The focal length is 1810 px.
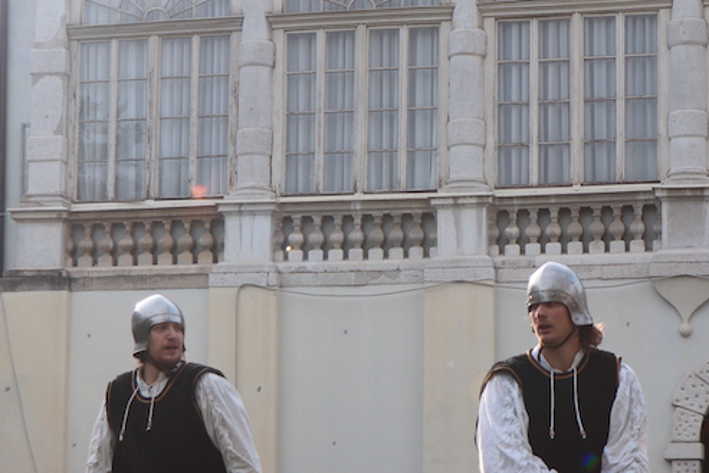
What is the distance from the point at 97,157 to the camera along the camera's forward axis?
72.0ft

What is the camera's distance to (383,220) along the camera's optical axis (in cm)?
2099

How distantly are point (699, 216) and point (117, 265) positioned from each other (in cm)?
686

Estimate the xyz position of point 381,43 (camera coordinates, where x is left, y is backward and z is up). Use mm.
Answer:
(-323, -21344, 2258)

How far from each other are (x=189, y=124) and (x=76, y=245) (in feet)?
6.46

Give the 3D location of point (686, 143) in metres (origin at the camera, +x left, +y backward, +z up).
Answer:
(-3.68, -20.01, 1.04)

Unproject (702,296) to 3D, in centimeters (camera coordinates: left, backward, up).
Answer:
(-381, -1970, -66)

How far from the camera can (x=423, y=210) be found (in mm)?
20844

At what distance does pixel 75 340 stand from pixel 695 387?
7225 mm

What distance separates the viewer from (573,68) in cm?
2071

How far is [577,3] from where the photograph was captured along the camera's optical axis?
67.9 ft

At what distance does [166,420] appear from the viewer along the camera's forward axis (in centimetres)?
783

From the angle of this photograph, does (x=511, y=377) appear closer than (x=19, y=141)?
Yes

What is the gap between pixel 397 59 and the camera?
21237mm

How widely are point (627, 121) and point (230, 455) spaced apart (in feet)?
44.4

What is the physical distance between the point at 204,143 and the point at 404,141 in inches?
96.4

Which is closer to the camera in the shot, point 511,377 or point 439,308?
point 511,377

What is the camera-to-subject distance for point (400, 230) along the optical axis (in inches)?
822

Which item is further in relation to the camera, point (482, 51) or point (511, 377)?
point (482, 51)

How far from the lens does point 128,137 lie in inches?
862

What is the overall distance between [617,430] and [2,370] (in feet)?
50.2
